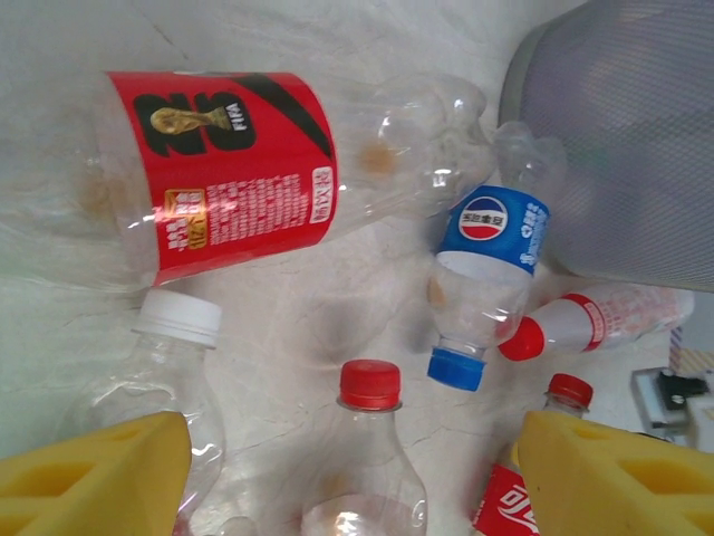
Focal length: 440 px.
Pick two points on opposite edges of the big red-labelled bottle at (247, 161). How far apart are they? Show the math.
Physical size: about 6.4 cm
Edges: (247, 74), (247, 260)
Size in the image = 260 - 74 = 186 px
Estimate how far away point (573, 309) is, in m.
0.327
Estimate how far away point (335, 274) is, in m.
0.239
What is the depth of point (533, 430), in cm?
8.8
